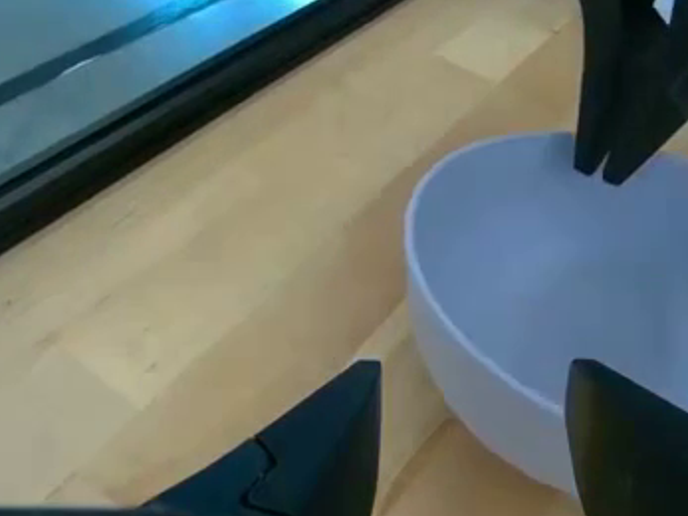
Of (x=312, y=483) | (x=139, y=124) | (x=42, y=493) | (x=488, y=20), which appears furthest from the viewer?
(x=488, y=20)

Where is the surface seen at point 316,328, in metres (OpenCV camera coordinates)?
(-0.011, 0.030, 0.272)

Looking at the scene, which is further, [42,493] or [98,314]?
[98,314]

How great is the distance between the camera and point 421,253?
0.719ft

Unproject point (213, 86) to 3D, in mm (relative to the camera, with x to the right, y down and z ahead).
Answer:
(-68, -91, 354)

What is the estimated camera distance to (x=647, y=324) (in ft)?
0.847

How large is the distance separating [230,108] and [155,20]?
1898 mm

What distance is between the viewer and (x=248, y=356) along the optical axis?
0.858ft

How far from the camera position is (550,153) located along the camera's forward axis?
0.246 metres

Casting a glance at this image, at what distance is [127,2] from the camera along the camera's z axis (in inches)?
83.96

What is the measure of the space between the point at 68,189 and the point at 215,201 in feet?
0.209

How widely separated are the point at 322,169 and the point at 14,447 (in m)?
0.184

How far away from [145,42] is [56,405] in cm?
194.0

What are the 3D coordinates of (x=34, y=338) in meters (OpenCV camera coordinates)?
(-0.119, 0.032, 0.263)

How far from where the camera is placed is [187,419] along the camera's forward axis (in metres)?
0.242

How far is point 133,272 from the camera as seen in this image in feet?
0.941

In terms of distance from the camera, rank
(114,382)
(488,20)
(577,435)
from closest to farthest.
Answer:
(577,435), (114,382), (488,20)

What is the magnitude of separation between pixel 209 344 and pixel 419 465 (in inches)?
3.80

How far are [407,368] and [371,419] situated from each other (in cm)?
17.3

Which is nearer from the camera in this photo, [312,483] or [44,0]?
[312,483]

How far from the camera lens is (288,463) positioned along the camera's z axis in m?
0.070

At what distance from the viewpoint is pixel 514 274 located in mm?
268

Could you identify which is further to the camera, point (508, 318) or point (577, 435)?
point (508, 318)
